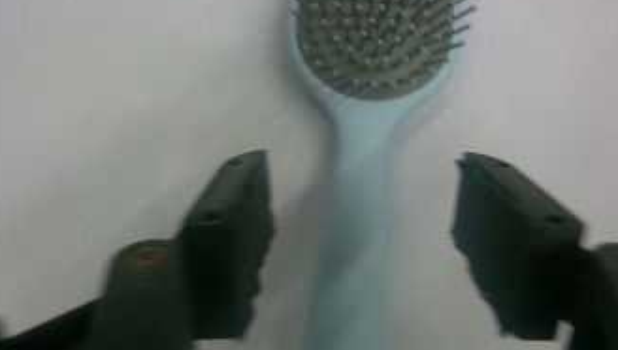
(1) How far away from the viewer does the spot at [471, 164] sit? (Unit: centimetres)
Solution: Roughly 9.6 centimeters.
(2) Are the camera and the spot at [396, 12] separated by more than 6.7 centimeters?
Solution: Yep.
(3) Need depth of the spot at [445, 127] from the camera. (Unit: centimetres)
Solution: Roughly 17.4 centimeters.
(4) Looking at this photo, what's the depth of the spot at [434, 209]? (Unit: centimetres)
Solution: Roughly 17.2 centimeters.
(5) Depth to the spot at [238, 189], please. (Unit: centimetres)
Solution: Roughly 8.6 centimeters.
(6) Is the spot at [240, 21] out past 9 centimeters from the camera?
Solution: Yep.
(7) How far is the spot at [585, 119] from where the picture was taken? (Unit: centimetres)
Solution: Roughly 17.1 centimeters.
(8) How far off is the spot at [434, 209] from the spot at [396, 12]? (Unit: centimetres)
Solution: Roughly 8.2 centimeters.
